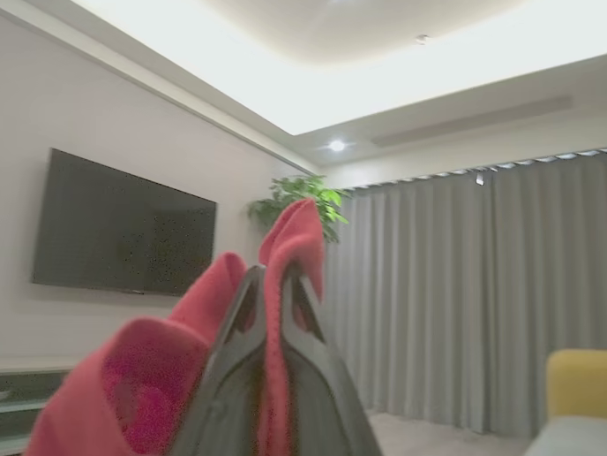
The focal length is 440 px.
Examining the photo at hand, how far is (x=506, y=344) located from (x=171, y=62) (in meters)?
3.16

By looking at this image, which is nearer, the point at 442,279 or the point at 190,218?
the point at 190,218

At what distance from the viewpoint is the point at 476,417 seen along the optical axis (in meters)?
3.27

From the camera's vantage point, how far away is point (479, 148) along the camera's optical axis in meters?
3.77

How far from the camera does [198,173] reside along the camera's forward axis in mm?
3208

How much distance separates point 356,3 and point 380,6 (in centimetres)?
14.4

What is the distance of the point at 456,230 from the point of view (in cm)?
374.3

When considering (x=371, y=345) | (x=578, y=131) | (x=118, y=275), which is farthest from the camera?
(x=371, y=345)

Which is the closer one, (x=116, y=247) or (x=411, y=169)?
(x=116, y=247)

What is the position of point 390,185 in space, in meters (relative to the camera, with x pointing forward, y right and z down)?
(4.181, 0.811, -0.399)

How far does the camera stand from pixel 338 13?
2.66 metres

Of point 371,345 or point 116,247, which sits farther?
point 371,345

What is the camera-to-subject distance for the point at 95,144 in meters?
2.54

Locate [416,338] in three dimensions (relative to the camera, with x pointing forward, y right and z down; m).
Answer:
(3.720, 0.953, 0.939)

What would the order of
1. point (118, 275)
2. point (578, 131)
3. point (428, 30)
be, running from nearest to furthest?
point (118, 275), point (428, 30), point (578, 131)

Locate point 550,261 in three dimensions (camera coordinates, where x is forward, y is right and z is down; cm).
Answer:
(332.6, 182.5, 24.8)

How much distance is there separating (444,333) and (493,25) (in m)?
2.26

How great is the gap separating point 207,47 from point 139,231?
1335mm

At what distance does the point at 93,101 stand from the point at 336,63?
1.67 meters

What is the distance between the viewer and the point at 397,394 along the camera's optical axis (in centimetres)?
369.5

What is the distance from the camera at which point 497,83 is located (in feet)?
9.97

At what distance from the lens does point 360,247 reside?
4.21 meters

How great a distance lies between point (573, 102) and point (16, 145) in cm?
363.6
